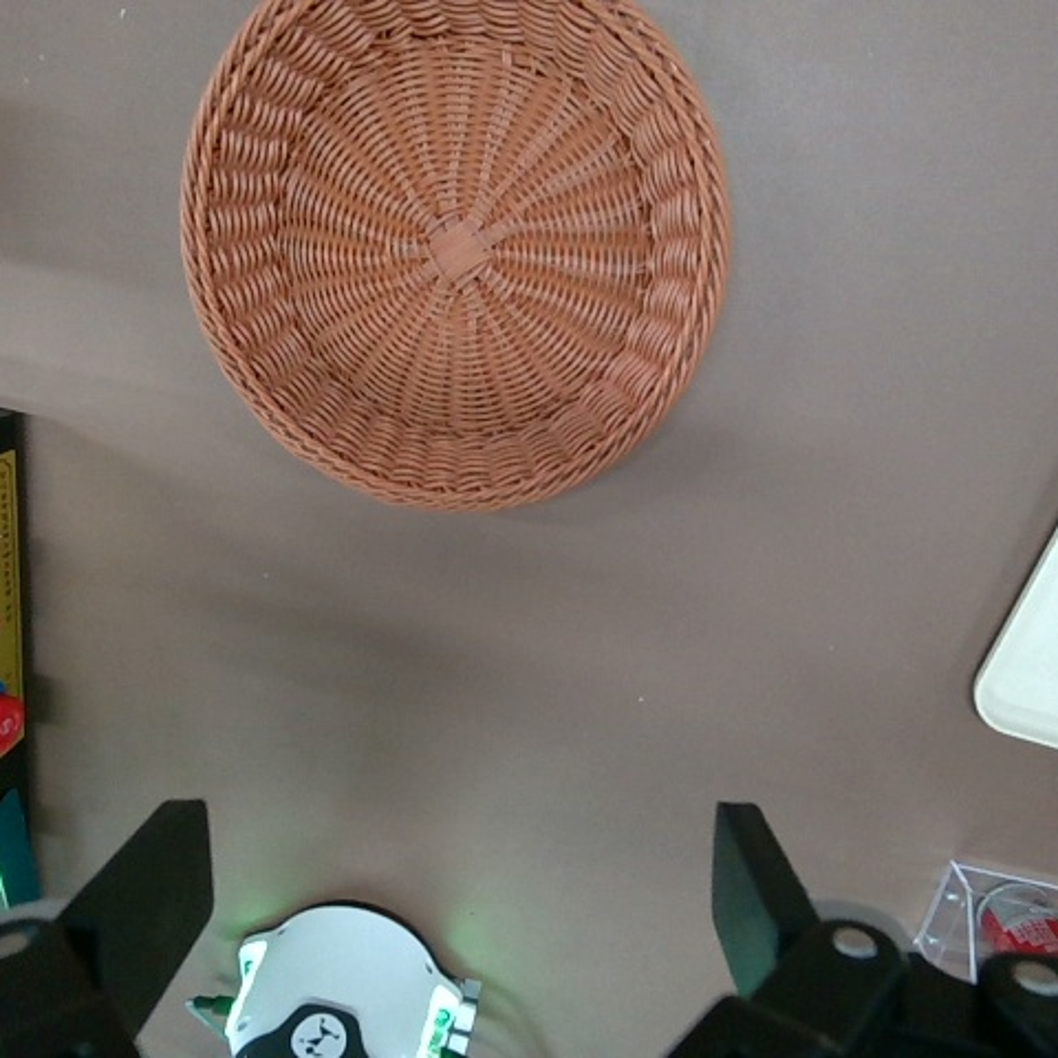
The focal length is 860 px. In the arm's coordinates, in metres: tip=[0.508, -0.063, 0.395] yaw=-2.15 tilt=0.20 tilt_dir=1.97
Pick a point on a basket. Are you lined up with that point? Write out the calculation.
Basket: pixel (455, 203)
Spot straight below the gripper: (574, 432)
Offset right in the picture ≈ -0.070 m
Offset up in the picture ≈ 0.127 m
Picture right, in the arm's axes = (cos(yaw), sin(yaw)) = (cos(-2.15), sin(-2.15)) = (-0.547, -0.837)
Picture up, in the arm's axes = (-sin(yaw), cos(yaw)) = (0.837, -0.547)
Move = offset right × picture right + offset up × picture up = -0.070 × (-0.547, -0.837) + 0.127 × (0.837, -0.547) = (0.145, -0.011) m
Goal = tip + move = (0.508, -0.063) + (0.145, -0.011) = (0.653, -0.074) m
Length of the move = √(0.145² + (-0.011)²) = 0.145 m
Lined up (within 0.02 m)? 0.145 ≥ 0.02, so no
